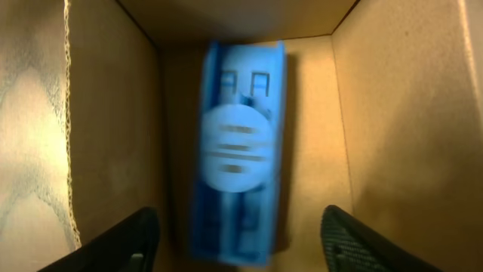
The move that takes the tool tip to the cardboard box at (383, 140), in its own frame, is 0.080 meters to the right, 0.012 meters up and 0.051 meters forward.
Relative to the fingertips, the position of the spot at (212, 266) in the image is lower.
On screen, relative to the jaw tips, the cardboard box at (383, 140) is higher.
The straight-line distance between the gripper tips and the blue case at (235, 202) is 0.060 meters.
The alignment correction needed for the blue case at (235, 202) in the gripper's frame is 0.002 meters to the left and 0.032 meters down.
